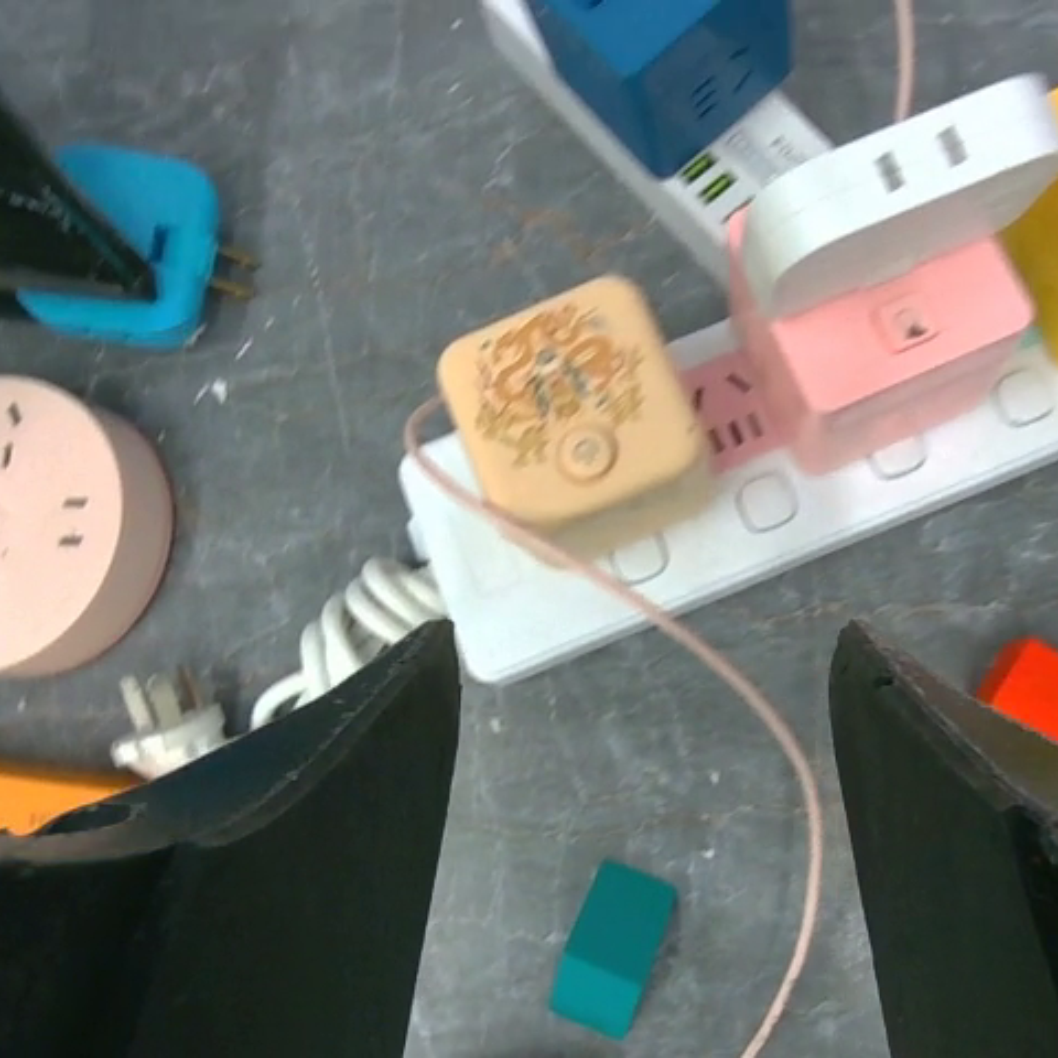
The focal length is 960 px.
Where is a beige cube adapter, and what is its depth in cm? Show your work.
Pixel: (558, 380)
Opposite edges: (474, 470), (679, 382)
Size in the image = sqrt((679 - 474)**2 + (470 - 382)**2) = 223 px
Real size ~ 5.5 cm
Distance = focal length * real size / size in the image = 960 * 5.5 / 223 = 23.7 cm
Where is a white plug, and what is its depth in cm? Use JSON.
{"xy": [148, 748], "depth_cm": 29.3}
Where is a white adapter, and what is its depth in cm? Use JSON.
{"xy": [772, 142], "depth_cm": 30.7}
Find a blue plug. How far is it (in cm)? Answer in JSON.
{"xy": [148, 192], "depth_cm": 32.8}
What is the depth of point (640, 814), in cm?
30.5
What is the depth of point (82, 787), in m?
0.293
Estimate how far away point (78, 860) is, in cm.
5.4
